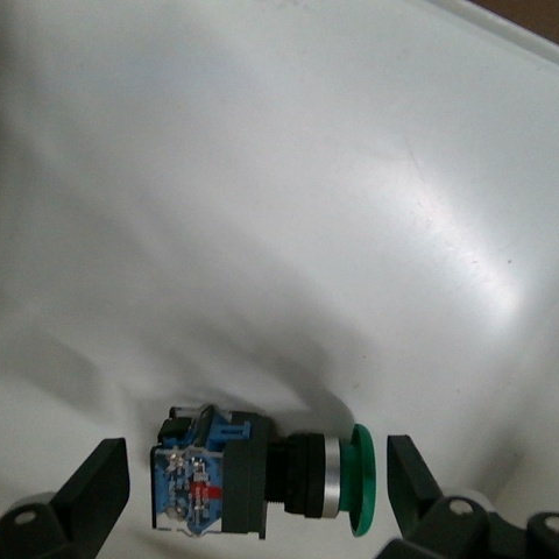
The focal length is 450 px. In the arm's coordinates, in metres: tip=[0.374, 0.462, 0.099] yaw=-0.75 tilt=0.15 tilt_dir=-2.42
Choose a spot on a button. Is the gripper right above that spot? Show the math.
Button: at (262, 483)
Going straight down, the gripper lands at: (257, 445)
Offset right in the picture ≈ 0.003 m
Offset up in the picture ≈ -0.006 m
Picture right, in the arm's axes = (cos(yaw), sin(yaw)) = (cos(-0.75), sin(-0.75)) = (0.732, -0.682)
Picture up, in the arm's axes = (-sin(yaw), cos(yaw)) = (0.682, 0.732)
Move = offset right * picture right + offset up * picture up = 0.003 * (0.732, -0.682) + (-0.006) * (0.682, 0.732) = (-0.002, -0.006) m
Goal = tip + move = (0.374, 0.462) + (-0.002, -0.006) = (0.372, 0.456) m
Distance to move = sqrt((-0.002)^2 + (-0.006)^2) = 0.006 m
Lined up (within 0.02 m)? 0.006 < 0.02, so yes
